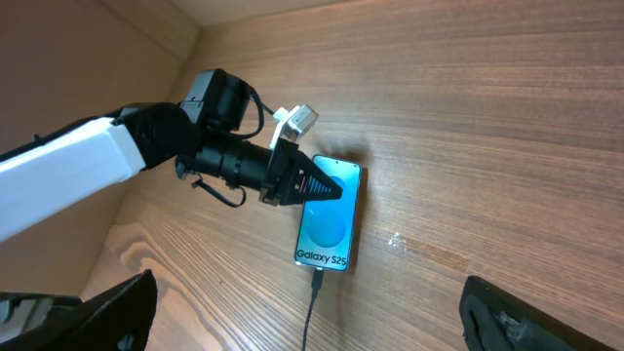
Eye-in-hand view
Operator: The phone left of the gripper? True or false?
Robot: False.
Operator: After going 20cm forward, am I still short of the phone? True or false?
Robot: True.
